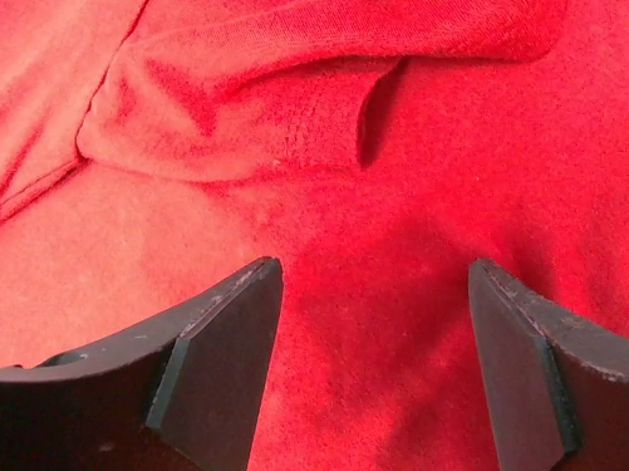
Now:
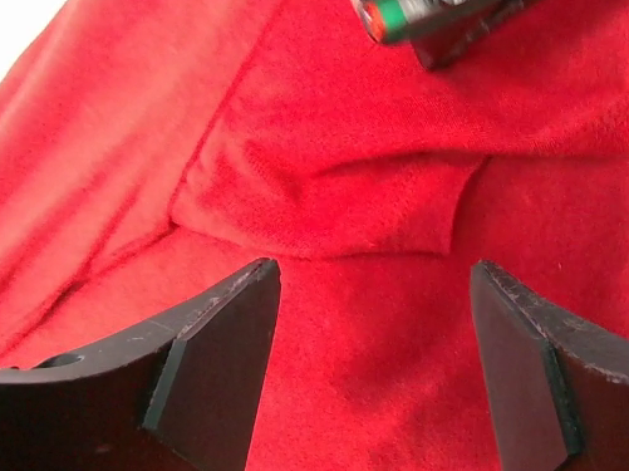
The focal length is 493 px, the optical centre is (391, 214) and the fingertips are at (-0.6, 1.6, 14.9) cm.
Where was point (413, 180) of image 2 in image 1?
[319, 91]
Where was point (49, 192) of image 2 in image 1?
out of view
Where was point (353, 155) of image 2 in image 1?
[260, 71]
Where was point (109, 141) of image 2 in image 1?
[13, 73]
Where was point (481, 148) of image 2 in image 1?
[384, 50]
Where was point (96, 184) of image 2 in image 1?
[0, 118]
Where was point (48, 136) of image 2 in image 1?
out of view
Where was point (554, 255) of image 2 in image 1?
[469, 173]
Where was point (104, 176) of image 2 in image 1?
[8, 110]
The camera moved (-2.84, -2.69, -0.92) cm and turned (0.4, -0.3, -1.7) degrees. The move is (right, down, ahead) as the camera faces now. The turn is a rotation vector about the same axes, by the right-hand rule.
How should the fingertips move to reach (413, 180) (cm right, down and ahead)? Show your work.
Same point in image 1: (319, 91)
Lens distortion: small
Corrected for the turn = (319, 91) rotated by (-0.4, 0.3, 1.7) degrees = (325, 93)
Parallax in x = 325 - 413 = -88 px
Pixels from centre = 325 - 391 = -66 px
Depth = (focal length * move right - pixels from centre * move ahead) / parallax = (493 * (-2.84) - (-66) * (-0.92)) / (-88) = (-1400.12 - 60.72) / (-88) = -1460.84 / (-88) = 16.6 cm
Right of the camera = (x - centre x) * depth / focal length = (413 - 391) * 16.6 / 493 = 0.7 cm
Down from the camera = (y - centre y) * depth / focal length = (180 - 214) * 16.6 / 493 = -1.1 cm
From the fingertips = (right, down, depth) - fingertips = (0.7, -1.1, 16.6) - (-0.6, 1.6, 14.9) = (1.3, -2.7, 1.7) cm
Between the fingers? no
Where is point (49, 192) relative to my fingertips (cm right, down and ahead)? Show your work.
Same point in image 1: out of view, so can't triangulate
Estimated depth: about 19.5 cm
Right of the camera: about -13.7 cm
Down from the camera: about -0.9 cm
From the fingertips = (right, down, depth) - fingertips = (-13.7, -0.9, 19.5) - (-0.6, 1.6, 14.9) = (-13.1, -2.5, 4.6) cm
Between the fingers? no
